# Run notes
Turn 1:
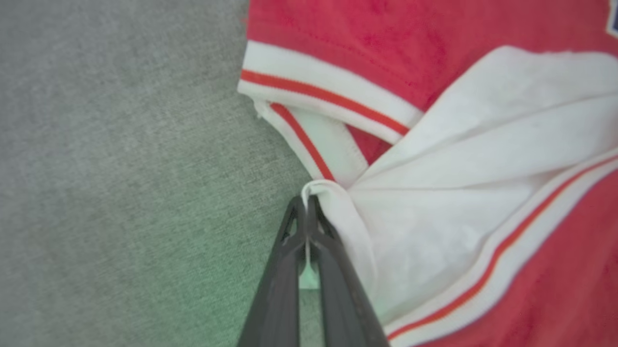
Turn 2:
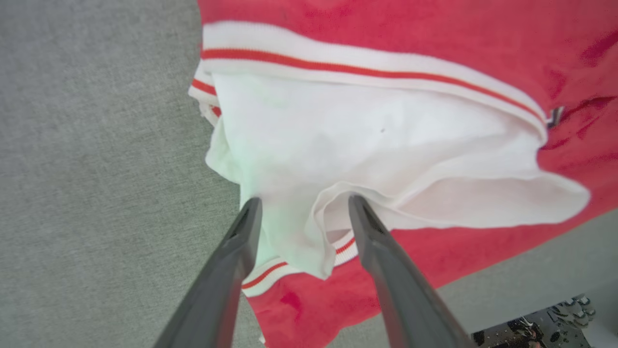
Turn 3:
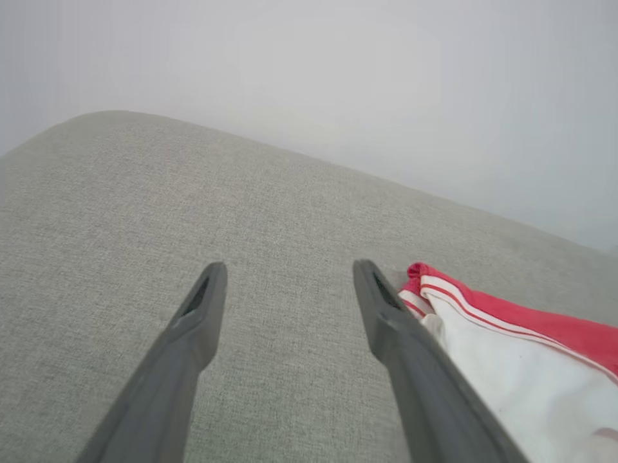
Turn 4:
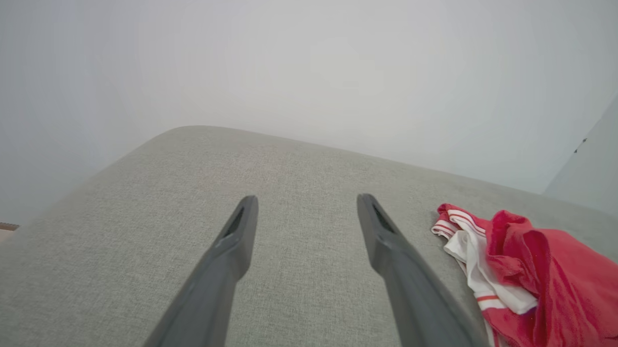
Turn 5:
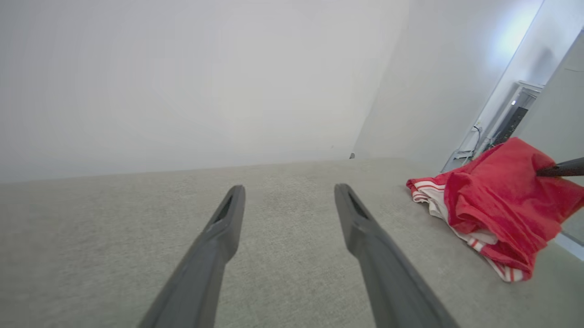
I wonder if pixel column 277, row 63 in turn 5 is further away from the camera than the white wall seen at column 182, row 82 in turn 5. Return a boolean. True
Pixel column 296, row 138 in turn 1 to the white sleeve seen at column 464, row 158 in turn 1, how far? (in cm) Close to 6.0 centimeters.
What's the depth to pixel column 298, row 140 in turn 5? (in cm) Roughly 58.2 centimeters.
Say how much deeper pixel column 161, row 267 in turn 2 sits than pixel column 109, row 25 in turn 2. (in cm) Pixel column 161, row 267 in turn 2 is 2.0 centimeters farther back.
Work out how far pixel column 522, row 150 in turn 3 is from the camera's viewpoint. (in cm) Somewhere near 57.0 centimeters.
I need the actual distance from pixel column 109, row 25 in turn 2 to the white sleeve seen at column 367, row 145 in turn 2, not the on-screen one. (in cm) About 13.8 centimeters.
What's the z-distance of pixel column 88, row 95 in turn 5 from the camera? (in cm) It's roughly 32.1 centimeters from the lens.
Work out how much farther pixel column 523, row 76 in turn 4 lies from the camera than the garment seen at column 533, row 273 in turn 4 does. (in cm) 34.3 centimeters.
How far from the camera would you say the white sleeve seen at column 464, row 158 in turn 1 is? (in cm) Somewhere near 8.4 centimeters.
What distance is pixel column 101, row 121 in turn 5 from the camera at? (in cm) Looks like 34.5 centimeters.
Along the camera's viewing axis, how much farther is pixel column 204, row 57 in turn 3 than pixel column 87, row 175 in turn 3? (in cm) Something like 21.1 centimeters.
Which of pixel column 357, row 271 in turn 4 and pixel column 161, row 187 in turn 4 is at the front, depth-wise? Closer: pixel column 357, row 271 in turn 4
